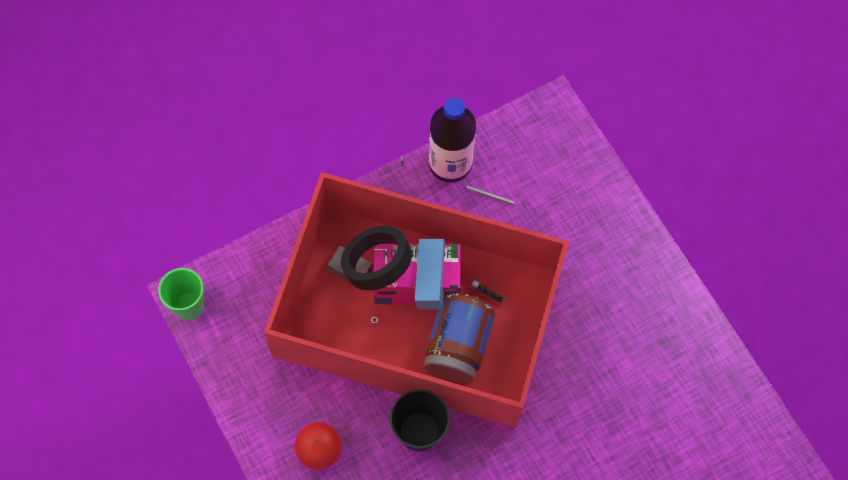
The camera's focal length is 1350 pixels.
The camera is separated from the bolt at pixel (484, 290) by 2.04m.
The width across the cup at pixel (182, 293) works out to 0.08m.
The depth of the block at pixel (430, 274) is 1.96m.
